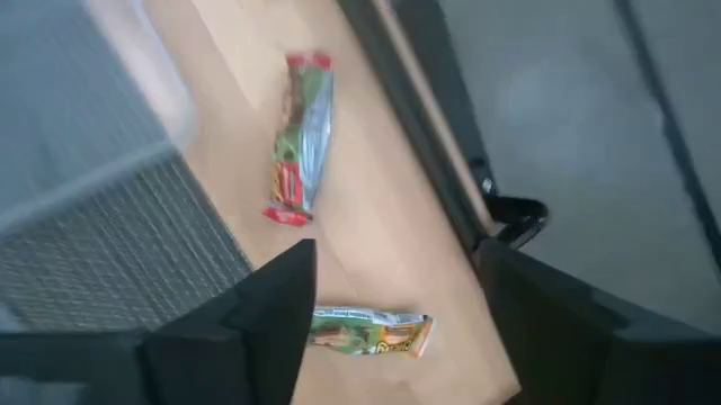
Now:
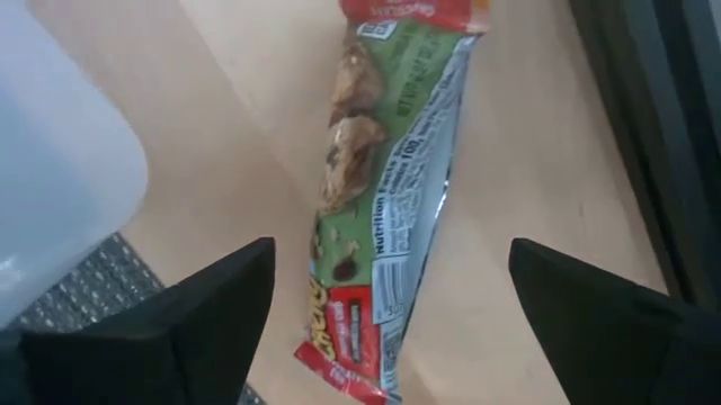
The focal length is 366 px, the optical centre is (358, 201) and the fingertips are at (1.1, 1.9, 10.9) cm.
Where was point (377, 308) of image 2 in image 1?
[301, 173]
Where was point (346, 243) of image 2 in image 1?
[288, 145]
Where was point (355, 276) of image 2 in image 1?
[292, 158]
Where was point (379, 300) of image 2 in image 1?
[302, 170]
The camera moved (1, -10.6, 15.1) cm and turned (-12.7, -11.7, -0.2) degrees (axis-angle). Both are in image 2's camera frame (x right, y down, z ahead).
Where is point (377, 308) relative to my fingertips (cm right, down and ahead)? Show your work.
Match in image 1: (301, 173)
Lens distortion: small
Without the rotation = (301, 173) rotated by (12.7, 11.7, 0.2) degrees = (376, 89)
Disparity in y = 89 − 308 = -219 px
Pixels from centre = 89 − 201 = -112 px
Depth = (focal length × move down − pixels from centre × move ahead) / disparity = (366 × (-10.6) − (-112) × 15.1) / (-219) = (-3879.6 − (-1691.2)) / (-219) = -2188.4 / (-219) = 10.0 cm
Right of the camera = (x − centre x) × depth / focal length = (377 − 358) × 10.0 / 366 = 0.5 cm
Down from the camera = (y − centre y) × depth / focal length = (308 − 201) × 10.0 / 366 = 2.9 cm
Offset = (right, down, depth) − fingertips = (0.5, 2.9, 10.0) − (1.1, 1.9, 10.9) = (-0.6, 1.0, -0.9) cm
Is that point where the fingertips would close? yes
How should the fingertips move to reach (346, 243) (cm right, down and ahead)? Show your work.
Match in image 1: (288, 145)
Lens distortion: small
Without the rotation = (288, 145) rotated by (12.7, 11.7, 0.2) degrees = (362, 59)
Disparity in y = 59 − 243 = -184 px
Pixels from centre = 59 − 201 = -142 px
Depth = (focal length × move down − pixels from centre × move ahead) / disparity = (366 × (-10.6) − (-142) × 15.1) / (-184) = (-3879.6 − (-2144.2)) / (-184) = -1735.4 / (-184) = 9.4 cm
Right of the camera = (x − centre x) × depth / focal length = (346 − 358) × 9.4 / 366 = -0.3 cm
Down from the camera = (y − centre y) × depth / focal length = (243 − 201) × 9.4 / 366 = 1.1 cm
Offset = (right, down, depth) − fingertips = (-0.3, 1.1, 9.4) − (1.1, 1.9, 10.9) = (-1.4, -0.8, -1.5) cm
Is that point where the fingertips would close? maybe
